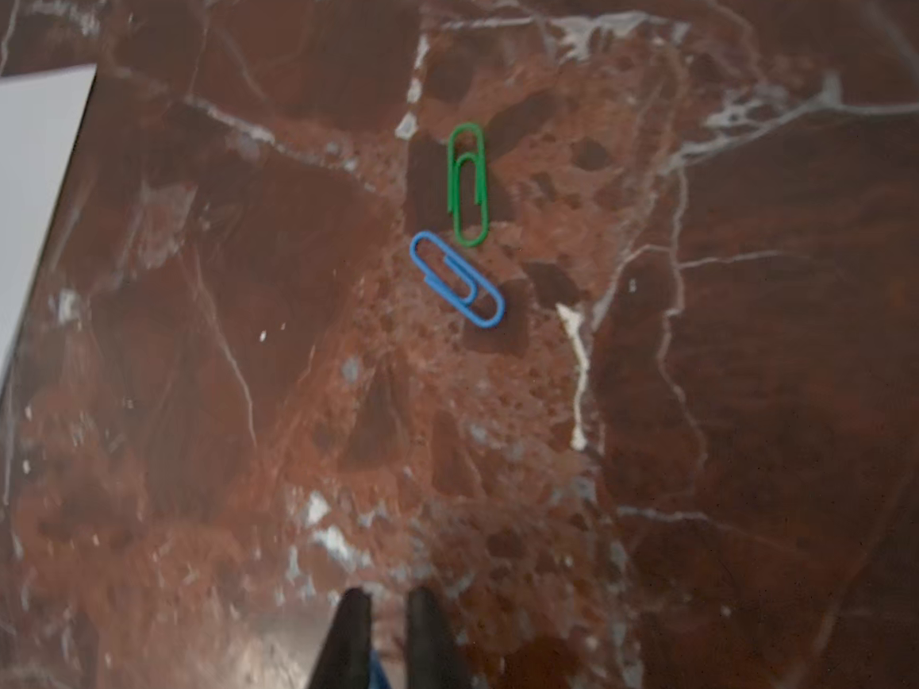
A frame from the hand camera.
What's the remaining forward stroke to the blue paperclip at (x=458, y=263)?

The remaining forward travel before the fingers are even with the blue paperclip at (x=458, y=263) is 51 millimetres.

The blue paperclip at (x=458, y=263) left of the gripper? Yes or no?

no

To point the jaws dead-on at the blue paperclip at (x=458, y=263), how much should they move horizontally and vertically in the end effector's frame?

The alignment correction needed for the blue paperclip at (x=458, y=263) in the gripper frame is 16 millimetres to the right and 41 millimetres up.

